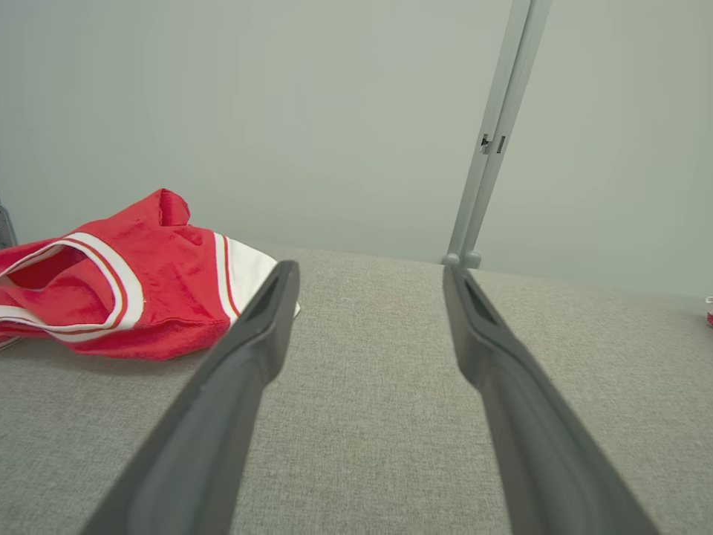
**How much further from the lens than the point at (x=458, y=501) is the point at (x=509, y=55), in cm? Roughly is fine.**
About 40 centimetres

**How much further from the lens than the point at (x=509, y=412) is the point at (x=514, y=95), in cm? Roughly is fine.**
About 58 centimetres

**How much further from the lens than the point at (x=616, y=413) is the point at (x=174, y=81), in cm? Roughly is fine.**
About 35 centimetres

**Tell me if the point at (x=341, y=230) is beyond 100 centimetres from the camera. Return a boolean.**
False

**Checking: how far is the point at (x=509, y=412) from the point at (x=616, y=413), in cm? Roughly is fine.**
About 28 centimetres

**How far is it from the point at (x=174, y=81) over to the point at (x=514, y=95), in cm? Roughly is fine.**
About 61 centimetres

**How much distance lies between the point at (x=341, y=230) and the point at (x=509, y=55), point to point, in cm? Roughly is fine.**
About 44 centimetres

